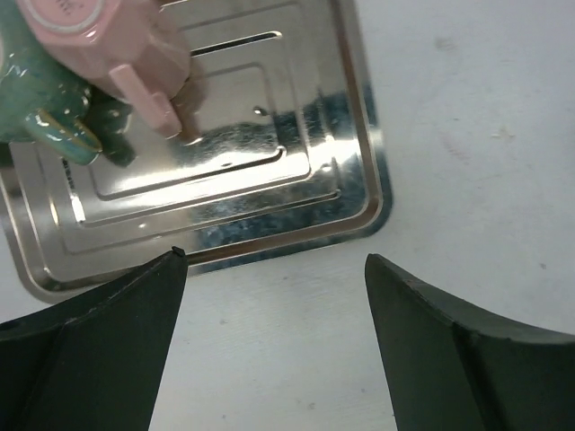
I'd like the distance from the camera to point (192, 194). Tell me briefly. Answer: 12.7 inches, roughly.
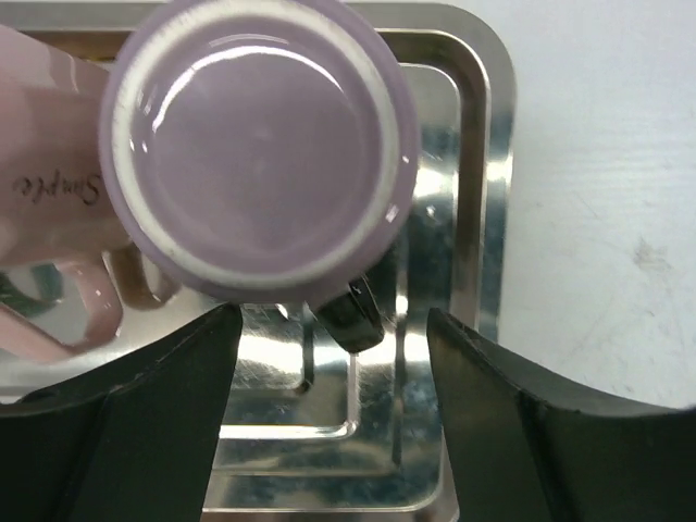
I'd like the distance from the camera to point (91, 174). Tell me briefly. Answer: 5.3 inches, roughly.
